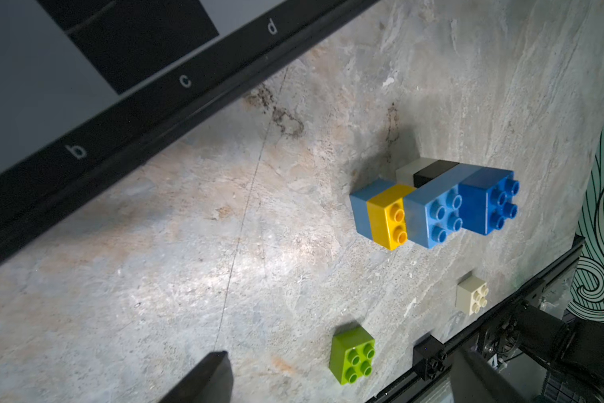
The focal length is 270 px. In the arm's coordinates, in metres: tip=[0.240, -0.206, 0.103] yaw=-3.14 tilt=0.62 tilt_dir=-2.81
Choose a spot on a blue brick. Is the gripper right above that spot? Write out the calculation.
Blue brick: pixel (490, 187)
Spot straight below the gripper: (256, 259)
Error right in the image ~ 0.126 m
Error up in the image ~ 0.043 m
Image right, in the arm's axes = (cos(yaw), sin(yaw)) = (cos(-3.14), sin(-3.14)) = (-1.000, -0.002)
Image up, in the arm's axes = (-sin(yaw), cos(yaw)) = (0.002, -1.000)
Move = error right * image right + error up * image up = 0.126 * (-1.000, -0.002) + 0.043 * (0.002, -1.000) = (-0.126, -0.043) m
Target = tip + move = (0.240, -0.206) + (-0.126, -0.043) = (0.114, -0.249) m
Distance to move = sqrt((-0.126)**2 + (-0.043)**2) = 0.133 m
Lined up (within 0.02 m)? 0.133 >= 0.02, so no
